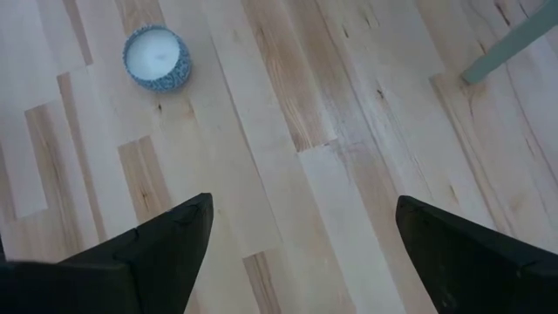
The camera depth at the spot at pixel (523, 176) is 0.277 m.
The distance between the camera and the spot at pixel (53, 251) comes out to 0.290 m.
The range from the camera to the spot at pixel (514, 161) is 0.279 m.
